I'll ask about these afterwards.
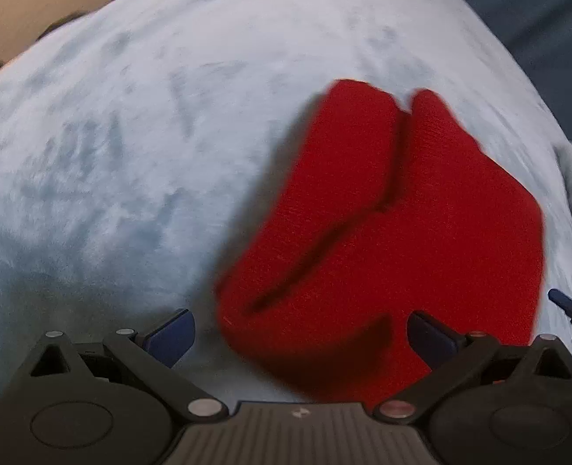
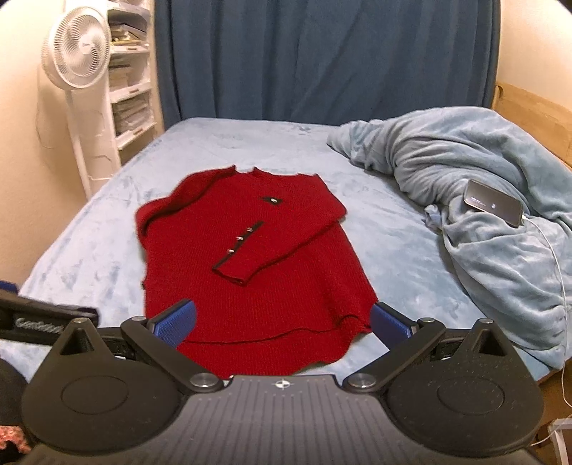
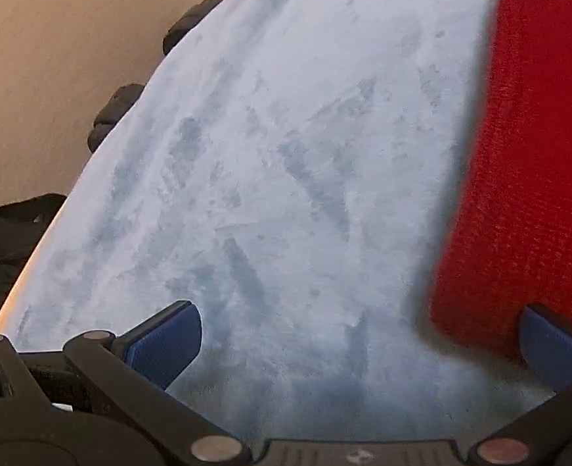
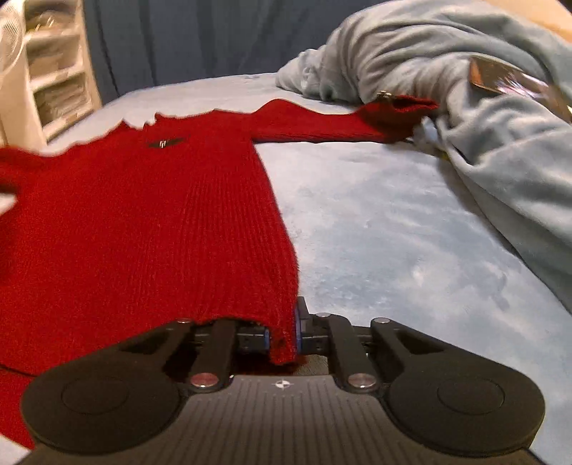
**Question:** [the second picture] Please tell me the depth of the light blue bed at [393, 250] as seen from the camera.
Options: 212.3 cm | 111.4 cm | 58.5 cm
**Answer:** 58.5 cm

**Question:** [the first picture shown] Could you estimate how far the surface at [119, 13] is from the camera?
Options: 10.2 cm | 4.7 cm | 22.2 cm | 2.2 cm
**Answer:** 22.2 cm

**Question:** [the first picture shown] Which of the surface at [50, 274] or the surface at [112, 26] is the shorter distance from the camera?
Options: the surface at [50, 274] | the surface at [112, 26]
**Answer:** the surface at [50, 274]

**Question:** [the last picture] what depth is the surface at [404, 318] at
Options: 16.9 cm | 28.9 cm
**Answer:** 16.9 cm

